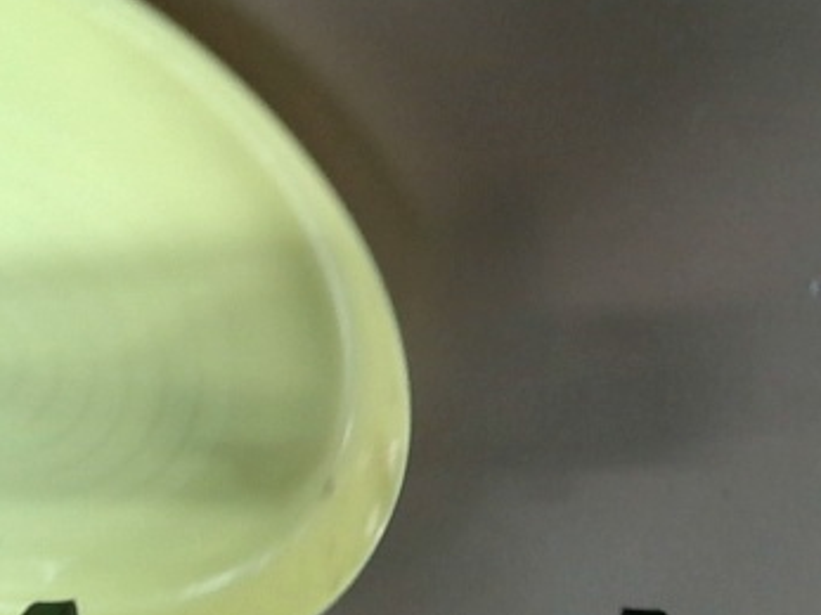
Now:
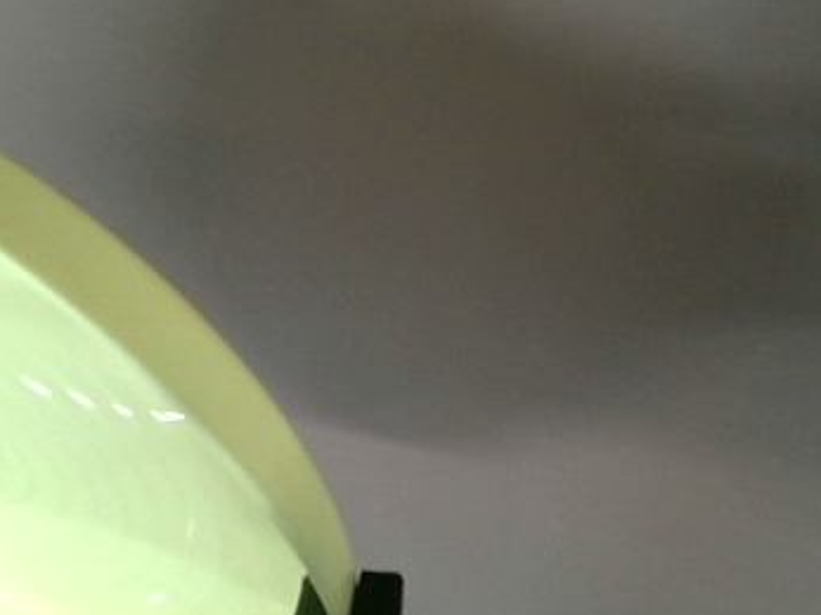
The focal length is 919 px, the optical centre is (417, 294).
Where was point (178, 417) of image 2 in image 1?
moved
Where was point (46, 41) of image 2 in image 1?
out of view
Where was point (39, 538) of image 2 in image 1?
out of view
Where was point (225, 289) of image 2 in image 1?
out of view
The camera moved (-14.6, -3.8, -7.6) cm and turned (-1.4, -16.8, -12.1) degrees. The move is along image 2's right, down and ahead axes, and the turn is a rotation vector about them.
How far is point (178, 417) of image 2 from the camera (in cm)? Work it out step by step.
Same point in image 1: it moved, so can't triangulate
Depth by eye: about 11.9 cm
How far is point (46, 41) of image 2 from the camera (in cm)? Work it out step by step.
Same point in image 1: out of view, so can't triangulate
Depth by eye: about 30.5 cm
